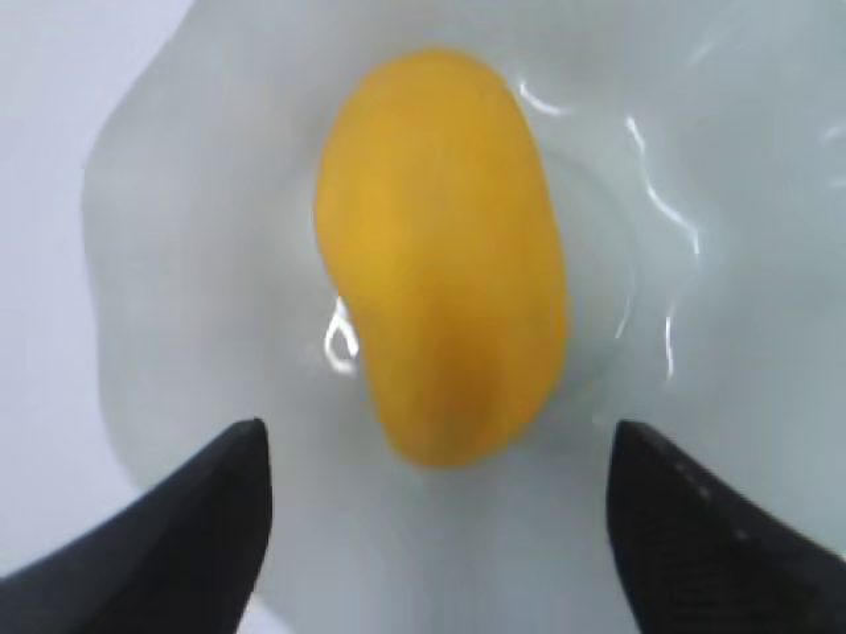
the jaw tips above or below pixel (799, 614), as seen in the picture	above
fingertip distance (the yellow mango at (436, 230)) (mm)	52
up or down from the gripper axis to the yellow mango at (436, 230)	up
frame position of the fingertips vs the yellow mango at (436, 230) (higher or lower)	lower
